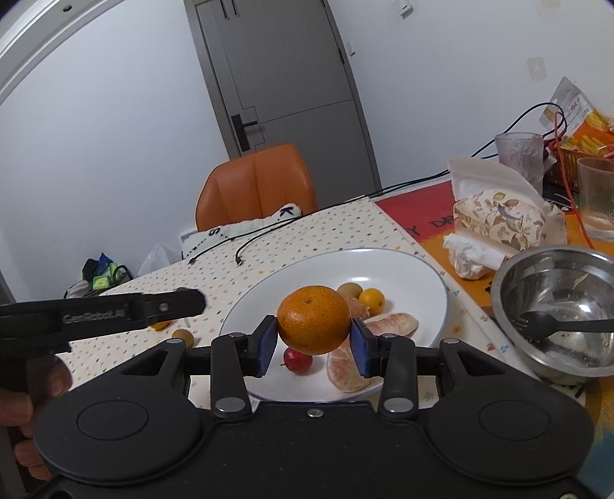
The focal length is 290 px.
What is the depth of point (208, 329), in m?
0.337
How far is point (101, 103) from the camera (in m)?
1.326
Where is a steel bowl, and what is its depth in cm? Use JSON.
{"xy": [553, 307], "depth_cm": 18.3}
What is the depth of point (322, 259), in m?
0.339
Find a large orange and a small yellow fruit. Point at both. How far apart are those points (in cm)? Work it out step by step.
Large orange: at (313, 319), depth ≈ 13.1 cm
Small yellow fruit: at (371, 301), depth ≈ 26.1 cm
Offset across the image ≈ 5.4 cm
Depth offset = 26.1 - 13.1 = 13.0 cm
Straight-line distance = √(offset across the image² + depth offset²) = √(5.4² + 13.0²) = 14.1 cm
